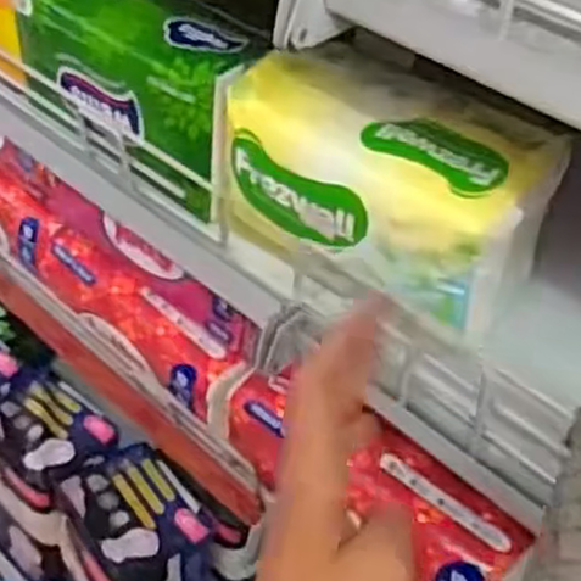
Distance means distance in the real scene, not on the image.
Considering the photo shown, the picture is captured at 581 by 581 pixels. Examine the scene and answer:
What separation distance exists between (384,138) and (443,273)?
0.069 metres

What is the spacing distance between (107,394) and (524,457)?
1.471 feet

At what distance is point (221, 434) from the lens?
61.0cm

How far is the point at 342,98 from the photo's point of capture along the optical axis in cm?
46.7

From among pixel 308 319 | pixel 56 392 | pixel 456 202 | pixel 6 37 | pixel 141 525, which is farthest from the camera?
pixel 56 392

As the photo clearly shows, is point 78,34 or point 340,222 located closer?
point 340,222

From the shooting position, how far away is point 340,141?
0.447m

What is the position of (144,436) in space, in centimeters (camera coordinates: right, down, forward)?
(-12.2, 12.1, 78.1)

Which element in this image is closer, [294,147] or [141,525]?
[294,147]

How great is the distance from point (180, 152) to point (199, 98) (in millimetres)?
41

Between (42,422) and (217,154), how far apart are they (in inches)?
14.48

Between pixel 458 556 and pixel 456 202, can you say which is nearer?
pixel 456 202

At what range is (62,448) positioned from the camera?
2.454 feet

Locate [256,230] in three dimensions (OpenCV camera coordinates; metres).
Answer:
(-0.019, -0.032, 0.505)

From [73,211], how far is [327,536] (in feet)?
1.162

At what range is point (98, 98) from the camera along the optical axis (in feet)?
1.764

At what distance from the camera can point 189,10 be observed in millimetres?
523

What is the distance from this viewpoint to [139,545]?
0.699 metres

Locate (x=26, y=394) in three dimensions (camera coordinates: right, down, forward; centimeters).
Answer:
(-22.8, 8.9, 79.4)

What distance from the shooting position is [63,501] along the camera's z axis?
2.357 feet

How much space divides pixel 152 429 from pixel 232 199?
12.92 inches

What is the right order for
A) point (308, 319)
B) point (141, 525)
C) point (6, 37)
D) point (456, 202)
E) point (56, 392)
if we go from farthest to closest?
point (56, 392) > point (141, 525) > point (6, 37) > point (308, 319) > point (456, 202)

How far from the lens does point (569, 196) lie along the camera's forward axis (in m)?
0.576
